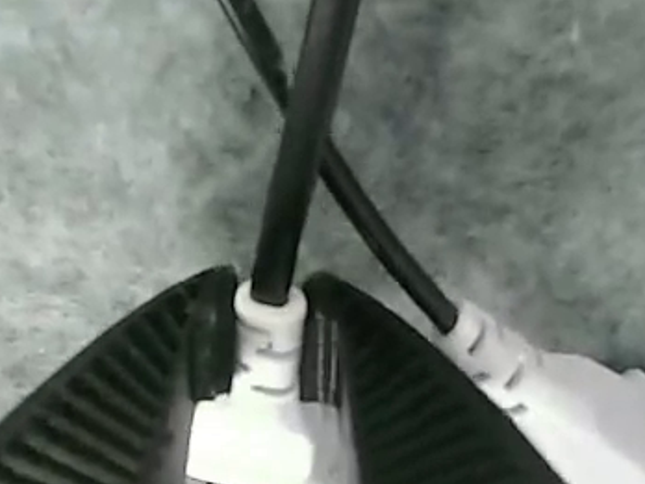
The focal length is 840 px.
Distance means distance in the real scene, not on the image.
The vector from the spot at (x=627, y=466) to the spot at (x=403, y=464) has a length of 4.4 cm.
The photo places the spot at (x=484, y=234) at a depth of 12.4 cm.
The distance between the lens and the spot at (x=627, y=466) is 12.2 cm.
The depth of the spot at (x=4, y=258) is 13.1 cm.
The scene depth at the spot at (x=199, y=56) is 11.1 cm.
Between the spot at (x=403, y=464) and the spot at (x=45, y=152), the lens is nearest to the spot at (x=403, y=464).
